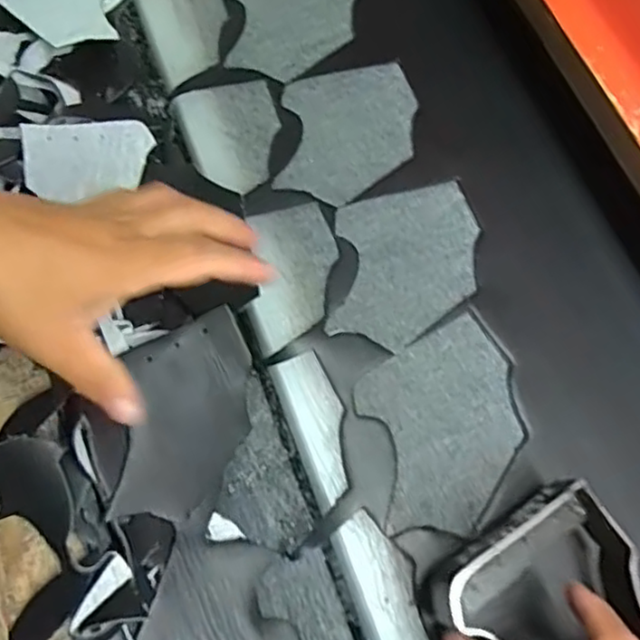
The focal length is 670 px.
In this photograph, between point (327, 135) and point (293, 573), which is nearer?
point (293, 573)

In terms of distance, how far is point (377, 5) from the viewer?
52.8cm

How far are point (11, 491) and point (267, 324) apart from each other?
184 millimetres

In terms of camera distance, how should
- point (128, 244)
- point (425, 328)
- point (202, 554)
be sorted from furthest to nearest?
point (425, 328) > point (202, 554) > point (128, 244)

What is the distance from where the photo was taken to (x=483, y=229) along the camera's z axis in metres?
0.488

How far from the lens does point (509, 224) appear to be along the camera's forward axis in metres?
0.495

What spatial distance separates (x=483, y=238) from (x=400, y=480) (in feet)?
0.584

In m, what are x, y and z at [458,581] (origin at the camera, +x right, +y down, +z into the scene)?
(0.070, 0.133, 0.374)

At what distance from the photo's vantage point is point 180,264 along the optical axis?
31.9 cm

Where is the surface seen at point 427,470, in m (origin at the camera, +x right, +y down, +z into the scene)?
(0.065, 0.091, 0.434)

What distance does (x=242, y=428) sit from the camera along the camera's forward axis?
1.484 ft

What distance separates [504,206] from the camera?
1.639 ft

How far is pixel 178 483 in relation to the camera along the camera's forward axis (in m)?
0.425

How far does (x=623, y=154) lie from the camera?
465 mm

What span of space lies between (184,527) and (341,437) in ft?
0.362

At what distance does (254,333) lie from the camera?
0.453 m

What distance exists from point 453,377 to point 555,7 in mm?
271

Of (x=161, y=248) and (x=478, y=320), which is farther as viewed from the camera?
(x=478, y=320)

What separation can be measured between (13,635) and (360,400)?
0.784ft

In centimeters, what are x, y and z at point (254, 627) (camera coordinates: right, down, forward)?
(-4.0, 18.2, 42.0)

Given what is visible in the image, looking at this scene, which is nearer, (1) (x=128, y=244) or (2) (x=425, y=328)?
(1) (x=128, y=244)

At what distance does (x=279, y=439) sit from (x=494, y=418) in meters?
0.139

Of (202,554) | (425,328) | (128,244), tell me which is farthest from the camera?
(425,328)
